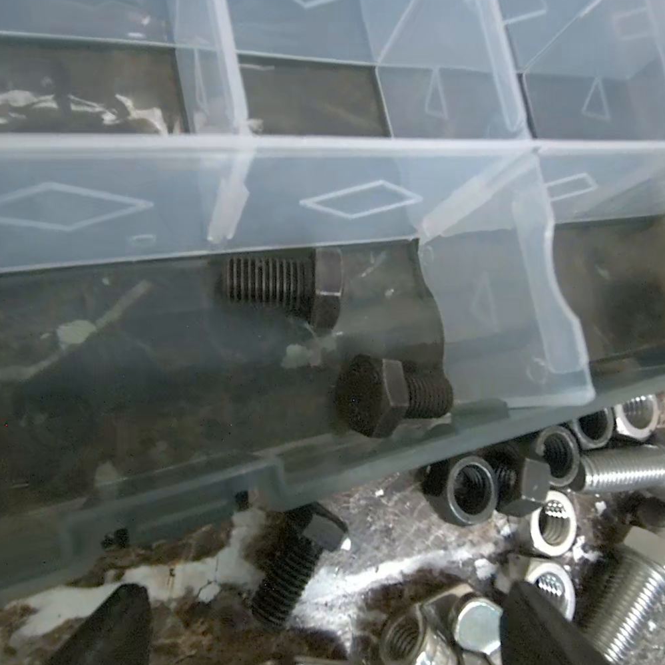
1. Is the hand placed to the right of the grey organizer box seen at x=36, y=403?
yes
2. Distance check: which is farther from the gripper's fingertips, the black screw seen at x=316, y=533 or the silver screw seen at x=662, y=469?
the silver screw
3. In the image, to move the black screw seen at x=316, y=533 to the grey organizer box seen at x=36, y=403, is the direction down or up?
up
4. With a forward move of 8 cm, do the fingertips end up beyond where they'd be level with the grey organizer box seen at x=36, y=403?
yes
